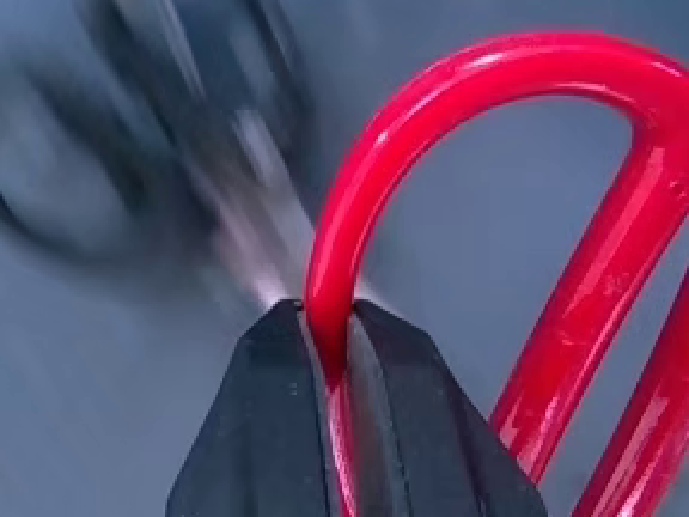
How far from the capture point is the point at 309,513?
8.7 centimetres

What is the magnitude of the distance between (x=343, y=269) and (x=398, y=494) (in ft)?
0.146

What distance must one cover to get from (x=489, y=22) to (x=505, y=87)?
0.375 feet

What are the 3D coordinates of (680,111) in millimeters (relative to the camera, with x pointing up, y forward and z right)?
(19, 127, 44)

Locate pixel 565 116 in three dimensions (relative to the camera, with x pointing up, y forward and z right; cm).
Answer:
(3.5, 24.2, 5.5)

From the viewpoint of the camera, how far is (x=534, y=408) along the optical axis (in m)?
0.140

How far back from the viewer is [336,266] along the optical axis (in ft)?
0.423

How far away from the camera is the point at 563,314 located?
138mm

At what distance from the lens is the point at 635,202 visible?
13.2 centimetres

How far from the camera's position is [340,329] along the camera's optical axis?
130 millimetres

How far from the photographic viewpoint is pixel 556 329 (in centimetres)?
13.9

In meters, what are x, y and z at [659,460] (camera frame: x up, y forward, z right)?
(-0.031, 0.143, 0.047)

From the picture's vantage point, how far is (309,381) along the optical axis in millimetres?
110

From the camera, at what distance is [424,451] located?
0.096 metres
